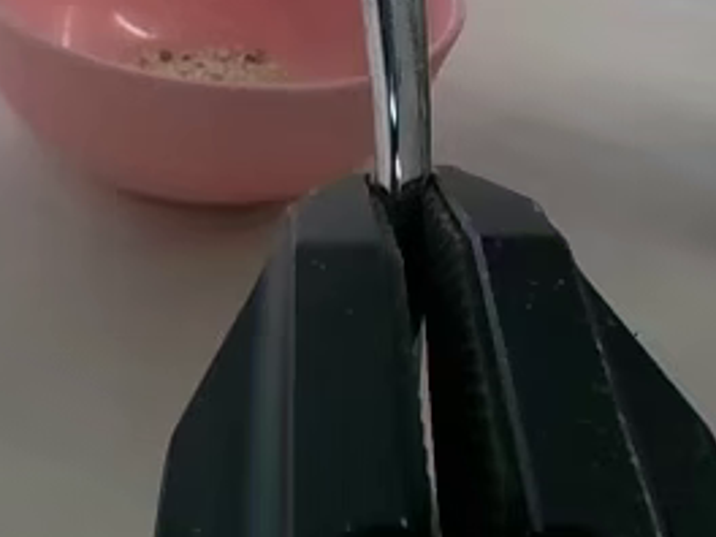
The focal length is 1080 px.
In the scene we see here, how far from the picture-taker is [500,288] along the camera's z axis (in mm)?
74

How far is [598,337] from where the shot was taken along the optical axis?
72 millimetres

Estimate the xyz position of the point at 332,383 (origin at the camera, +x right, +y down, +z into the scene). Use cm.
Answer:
(-0.2, 0.7, 6.8)

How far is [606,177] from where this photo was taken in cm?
32.4

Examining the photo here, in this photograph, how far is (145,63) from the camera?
30.7cm

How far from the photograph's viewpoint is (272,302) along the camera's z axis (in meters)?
0.075

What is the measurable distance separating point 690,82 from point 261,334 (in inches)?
13.35

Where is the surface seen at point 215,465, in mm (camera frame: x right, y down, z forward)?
(-9, 12, 68)

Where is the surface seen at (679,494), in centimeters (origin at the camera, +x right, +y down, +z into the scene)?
(1.8, 1.3, 6.6)

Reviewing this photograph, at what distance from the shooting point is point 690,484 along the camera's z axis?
6.6 centimetres

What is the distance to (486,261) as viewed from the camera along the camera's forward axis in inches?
2.99

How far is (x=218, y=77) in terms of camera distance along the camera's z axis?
30.0cm

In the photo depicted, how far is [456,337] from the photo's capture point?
0.075 meters
